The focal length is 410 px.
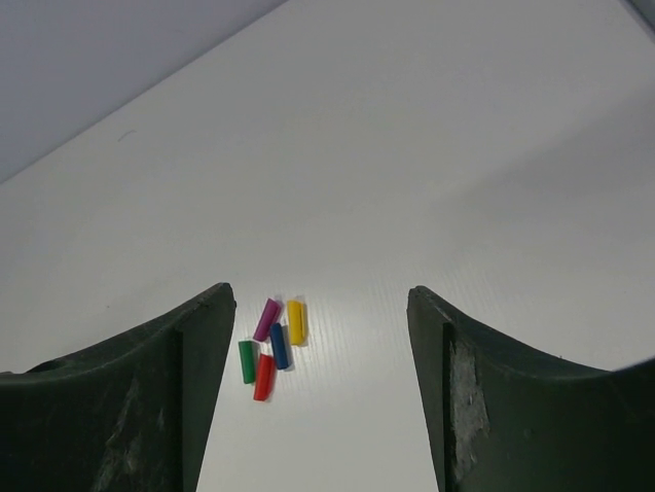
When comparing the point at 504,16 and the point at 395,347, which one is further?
the point at 504,16

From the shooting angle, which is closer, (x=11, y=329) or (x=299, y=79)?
(x=299, y=79)

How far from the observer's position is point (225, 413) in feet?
1.27

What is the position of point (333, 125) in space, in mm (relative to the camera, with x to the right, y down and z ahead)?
(7, -132, 440)

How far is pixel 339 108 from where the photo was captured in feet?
1.45

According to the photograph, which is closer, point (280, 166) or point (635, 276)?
point (635, 276)

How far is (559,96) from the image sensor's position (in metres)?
0.34

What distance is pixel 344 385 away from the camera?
1.131 feet

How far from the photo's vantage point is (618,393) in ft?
0.14

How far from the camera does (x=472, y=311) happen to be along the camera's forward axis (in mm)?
317

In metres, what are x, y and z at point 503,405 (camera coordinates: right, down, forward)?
(0.028, 0.025, 0.063)

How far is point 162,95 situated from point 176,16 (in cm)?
11.3

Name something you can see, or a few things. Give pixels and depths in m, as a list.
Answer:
- pen caps [280, 348]: 0.376 m

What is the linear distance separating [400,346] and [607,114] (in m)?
0.25

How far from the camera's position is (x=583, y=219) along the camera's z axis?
30.2 cm

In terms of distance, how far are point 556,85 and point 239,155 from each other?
341 millimetres

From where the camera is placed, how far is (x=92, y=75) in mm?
591

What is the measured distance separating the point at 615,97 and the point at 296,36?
36.6 cm
